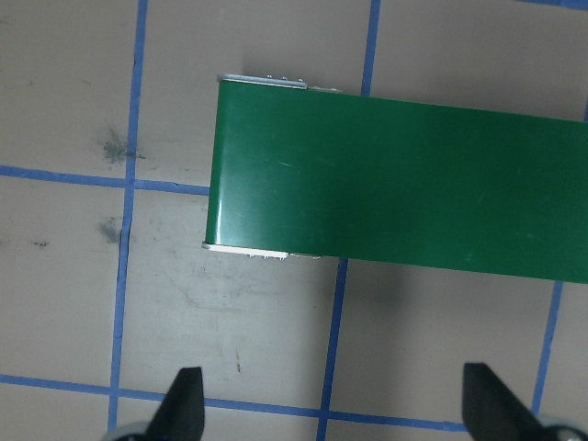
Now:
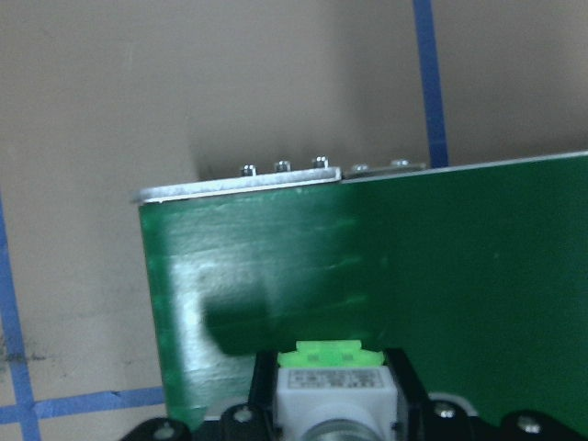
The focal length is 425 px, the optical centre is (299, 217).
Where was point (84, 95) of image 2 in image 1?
[195, 29]
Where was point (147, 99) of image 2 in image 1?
[226, 38]
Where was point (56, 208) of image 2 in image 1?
[169, 83]
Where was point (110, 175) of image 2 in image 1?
[200, 72]
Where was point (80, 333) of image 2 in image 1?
[166, 149]
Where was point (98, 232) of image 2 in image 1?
[187, 100]
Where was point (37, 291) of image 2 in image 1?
[149, 123]
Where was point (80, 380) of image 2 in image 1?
[160, 173]
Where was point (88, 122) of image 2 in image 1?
[195, 43]
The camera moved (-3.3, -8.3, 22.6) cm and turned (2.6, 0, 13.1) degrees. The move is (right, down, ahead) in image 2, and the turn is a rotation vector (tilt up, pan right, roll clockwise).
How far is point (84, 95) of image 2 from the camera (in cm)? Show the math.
Same point in image 1: (195, 29)
Lens distortion: small
Corrected for the turn = (195, 29) rotated by (-2.6, 0, -13.1) degrees = (160, 79)
Parallax in x = 160 - 84 = 76 px
Pixels from centre = 160 - 299 = -139 px
Depth = (focal length · move right - pixels from centre · move ahead) / parallax = (425 · (-3.3) - (-139) · 22.6) / 76 = (-1402.5 - (-3141.4)) / 76 = 1738.9 / 76 = 22.9 cm
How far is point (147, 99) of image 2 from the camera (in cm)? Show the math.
Same point in image 1: (226, 38)
Lens distortion: small
Corrected for the turn = (226, 38) rotated by (-2.6, 0, -13.1) degrees = (191, 81)
Parallax in x = 191 - 147 = 44 px
Pixels from centre = 191 - 299 = -108 px
Depth = (focal length · move right - pixels from centre · move ahead) / parallax = (425 · (-3.3) - (-108) · 22.6) / 44 = (-1402.5 - (-2440.8)) / 44 = 1038.3 / 44 = 23.6 cm
